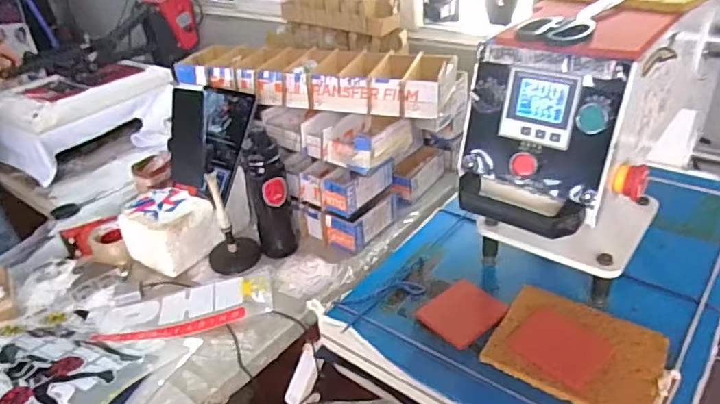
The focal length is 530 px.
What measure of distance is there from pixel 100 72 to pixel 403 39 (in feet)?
4.068

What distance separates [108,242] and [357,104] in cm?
66.7

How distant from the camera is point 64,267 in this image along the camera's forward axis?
120.1 centimetres

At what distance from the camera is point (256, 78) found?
3.958ft

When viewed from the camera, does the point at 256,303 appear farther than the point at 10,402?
Yes

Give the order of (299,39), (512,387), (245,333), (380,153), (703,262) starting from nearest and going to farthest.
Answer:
(512,387) < (703,262) < (245,333) < (380,153) < (299,39)

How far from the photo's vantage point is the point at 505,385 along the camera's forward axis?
589 millimetres

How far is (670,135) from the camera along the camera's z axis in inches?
36.27

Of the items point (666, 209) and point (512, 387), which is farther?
point (666, 209)

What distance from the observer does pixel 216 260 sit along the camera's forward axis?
3.803 feet

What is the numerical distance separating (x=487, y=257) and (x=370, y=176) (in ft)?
1.251

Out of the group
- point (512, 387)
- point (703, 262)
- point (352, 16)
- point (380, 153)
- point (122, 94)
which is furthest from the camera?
point (122, 94)

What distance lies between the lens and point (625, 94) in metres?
0.492

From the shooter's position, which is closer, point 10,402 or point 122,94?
point 10,402

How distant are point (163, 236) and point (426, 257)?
571mm

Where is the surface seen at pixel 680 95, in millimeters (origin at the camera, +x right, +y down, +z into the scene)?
(477, -159, 787)

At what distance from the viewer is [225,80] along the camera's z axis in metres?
1.240

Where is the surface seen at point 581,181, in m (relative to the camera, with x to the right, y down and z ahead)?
(0.222, -0.021, 0.530)

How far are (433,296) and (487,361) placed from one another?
135 millimetres

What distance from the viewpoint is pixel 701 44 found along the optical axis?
2.393 feet

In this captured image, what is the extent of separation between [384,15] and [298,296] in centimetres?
71.1

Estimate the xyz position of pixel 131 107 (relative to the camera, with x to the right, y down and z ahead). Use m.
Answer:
(-0.825, -0.343, 1.908)

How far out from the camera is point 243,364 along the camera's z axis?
0.913m
